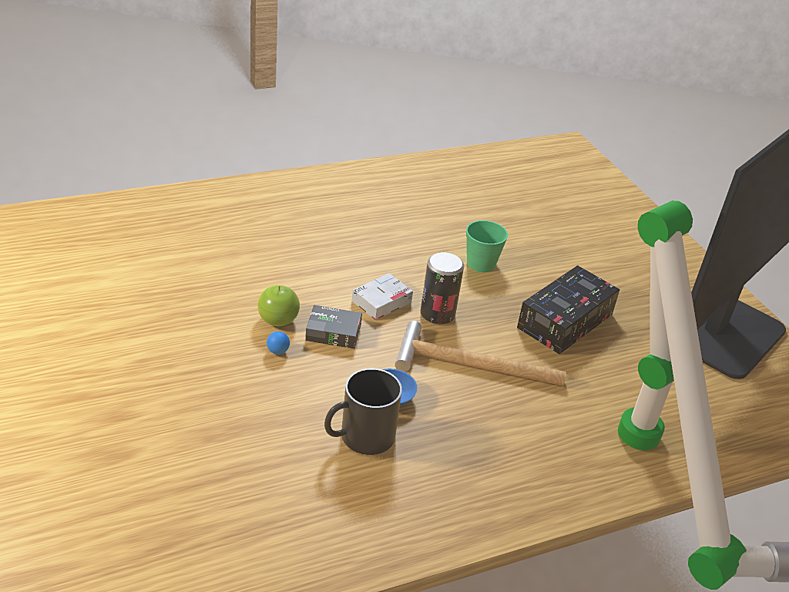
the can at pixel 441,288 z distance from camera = 1.72 meters.
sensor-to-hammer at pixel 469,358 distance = 1.68 meters.
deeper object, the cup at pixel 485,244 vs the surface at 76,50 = The surface at 76,50.
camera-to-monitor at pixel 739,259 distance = 1.63 meters.
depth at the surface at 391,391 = 1.53 meters.
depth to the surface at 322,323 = 1.71 meters.
